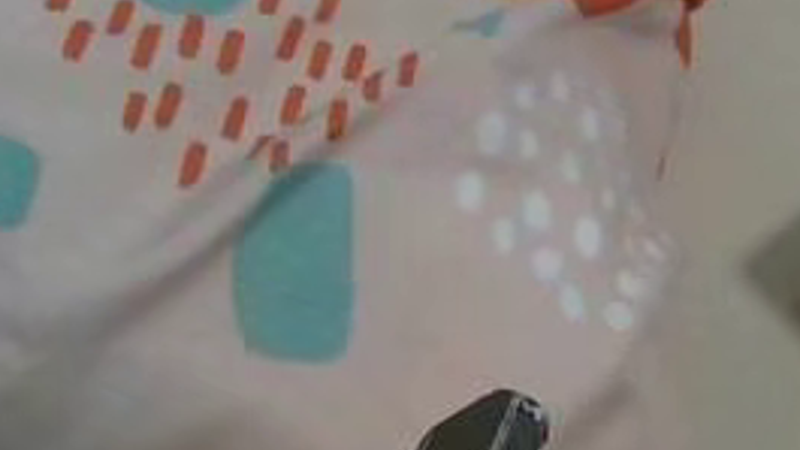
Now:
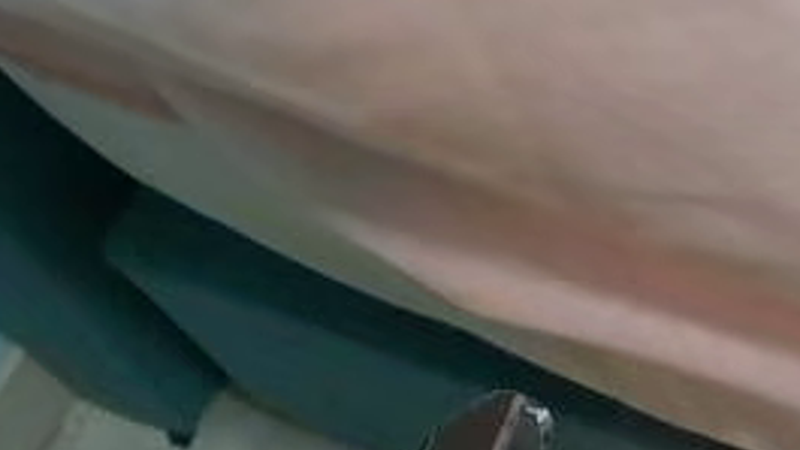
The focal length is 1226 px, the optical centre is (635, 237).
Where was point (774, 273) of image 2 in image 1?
out of view
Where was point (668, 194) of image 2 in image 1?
out of view
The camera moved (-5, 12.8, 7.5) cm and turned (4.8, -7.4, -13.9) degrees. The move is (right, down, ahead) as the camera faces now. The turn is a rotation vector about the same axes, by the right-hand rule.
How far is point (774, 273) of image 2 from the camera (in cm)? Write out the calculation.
In image 1: out of view, so can't triangulate
Depth ~ 19.3 cm
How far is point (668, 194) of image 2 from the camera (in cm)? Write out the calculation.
In image 1: out of view, so can't triangulate
Depth ~ 18.7 cm
